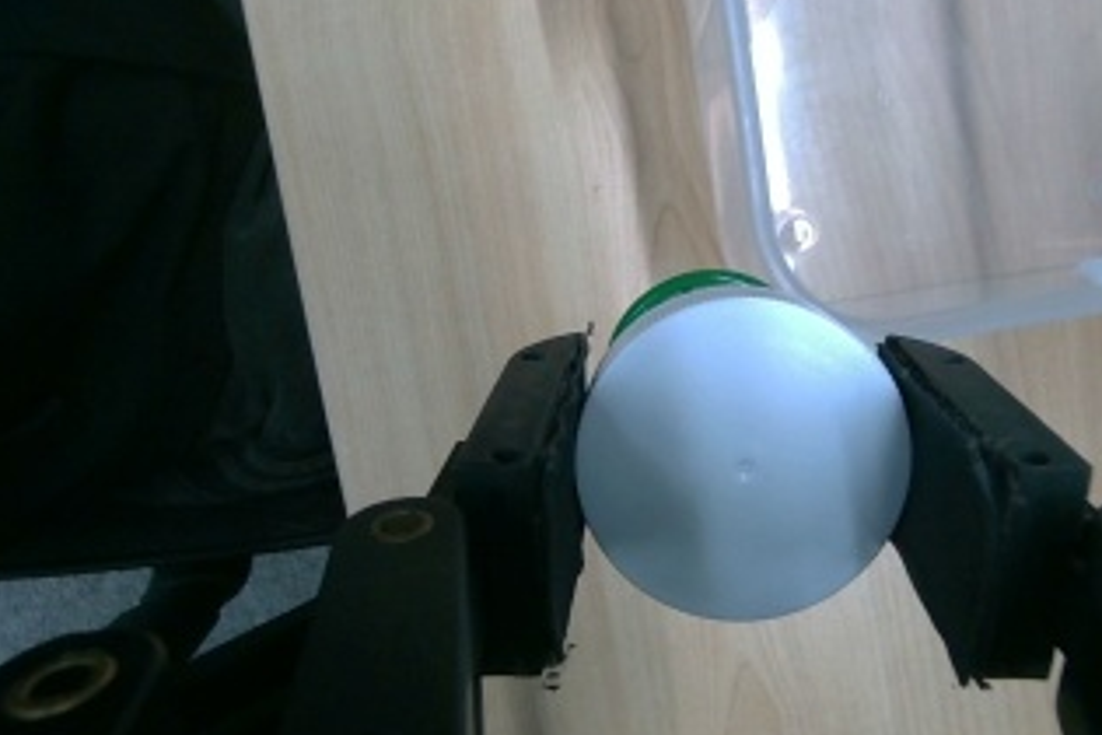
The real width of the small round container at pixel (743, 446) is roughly 39 millimeters.
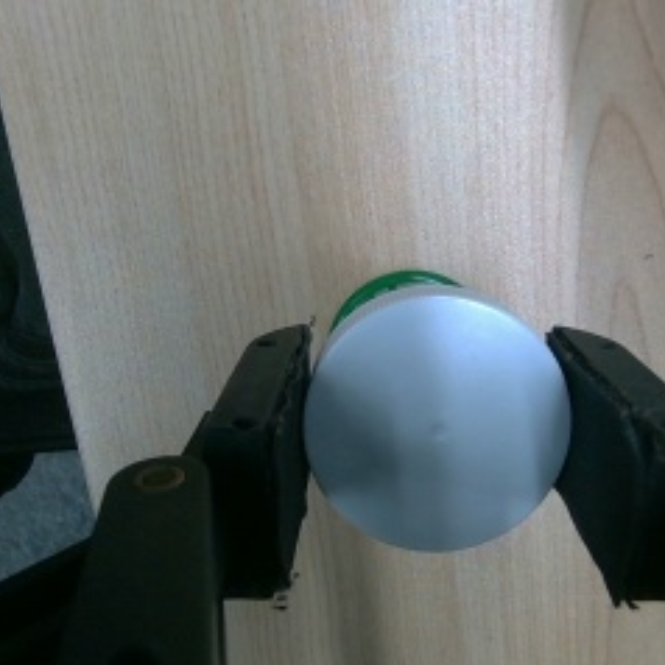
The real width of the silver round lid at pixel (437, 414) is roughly 37 millimeters.
